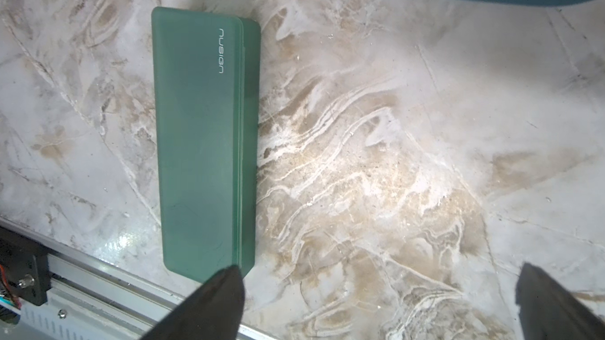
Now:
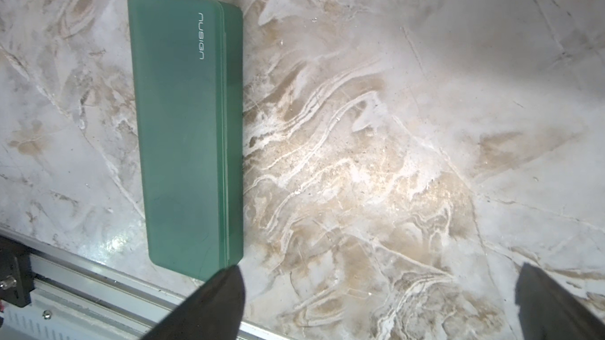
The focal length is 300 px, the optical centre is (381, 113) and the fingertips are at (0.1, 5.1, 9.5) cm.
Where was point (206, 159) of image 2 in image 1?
[222, 169]
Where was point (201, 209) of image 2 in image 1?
[216, 218]
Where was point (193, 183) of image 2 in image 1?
[208, 191]
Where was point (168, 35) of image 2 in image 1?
[189, 49]
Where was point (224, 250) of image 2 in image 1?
[237, 258]
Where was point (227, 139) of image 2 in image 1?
[243, 150]
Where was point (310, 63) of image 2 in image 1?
[325, 78]
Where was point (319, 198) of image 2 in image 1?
[330, 210]
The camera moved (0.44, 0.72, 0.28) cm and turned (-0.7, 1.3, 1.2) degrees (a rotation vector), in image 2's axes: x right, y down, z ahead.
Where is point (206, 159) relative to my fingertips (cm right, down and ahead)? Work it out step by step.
In image 1: (222, 169)
Lens distortion: small
Corrected for the turn = (222, 169) rotated by (0.7, -1.3, -1.2) degrees = (215, 169)
Shift in y = 169 - 159 = 10 px
Pixels from centre = 169 - 113 = 56 px
Depth = (focal length * move down - pixels from centre * move ahead) / shift = (300 * 0.72 - 56 * 0.28) / 10 = (216 - 15.68) / 10 = 200.32 / 10 = 20.0 cm
Right of the camera ≈ -11.7 cm
Down from the camera ≈ 2.8 cm
Offset = (right, down, depth) - fingertips = (-11.7, 2.8, 20.0) - (0.1, 5.1, 9.5) = (-11.8, -2.3, 10.5) cm
Is that point where the fingertips would close? no
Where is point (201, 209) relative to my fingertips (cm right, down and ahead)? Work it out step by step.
In image 1: (216, 218)
Lens distortion: small, but non-square pixels can throw off triangulation
Depth by eye ≈ 21.9 cm
Right of the camera ≈ -13.1 cm
Down from the camera ≈ 6.5 cm
Offset = (right, down, depth) - fingertips = (-13.1, 6.5, 21.9) - (0.1, 5.1, 9.5) = (-13.2, 1.4, 12.4) cm
Is that point where the fingertips would close? no
